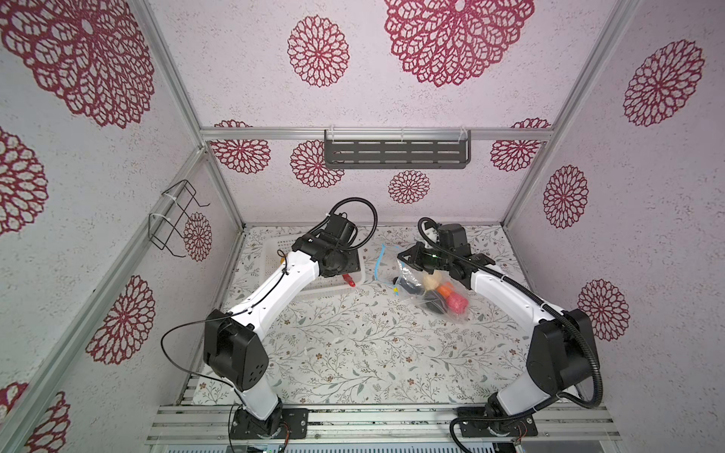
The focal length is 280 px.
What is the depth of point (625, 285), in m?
0.724
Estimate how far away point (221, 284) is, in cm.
109.2
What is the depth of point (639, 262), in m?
0.687
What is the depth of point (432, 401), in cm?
79.1
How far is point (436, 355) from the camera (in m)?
0.876
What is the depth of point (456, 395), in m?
0.801
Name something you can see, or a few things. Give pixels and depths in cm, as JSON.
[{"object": "dark oval toy avocado", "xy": [437, 307], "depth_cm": 88.2}]
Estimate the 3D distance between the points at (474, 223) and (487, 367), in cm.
64.4
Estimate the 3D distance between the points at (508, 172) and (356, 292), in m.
0.748
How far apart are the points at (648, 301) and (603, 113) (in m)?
0.516
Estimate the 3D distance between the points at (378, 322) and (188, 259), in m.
0.659
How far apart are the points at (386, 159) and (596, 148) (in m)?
0.611
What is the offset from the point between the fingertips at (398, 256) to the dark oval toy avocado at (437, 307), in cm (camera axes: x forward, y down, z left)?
2.0, 16.2, -12.2
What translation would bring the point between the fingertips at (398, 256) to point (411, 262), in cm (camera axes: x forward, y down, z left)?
-10.3, 1.6, -1.9
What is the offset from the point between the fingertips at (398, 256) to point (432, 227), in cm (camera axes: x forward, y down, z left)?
-6.6, -8.2, -8.5
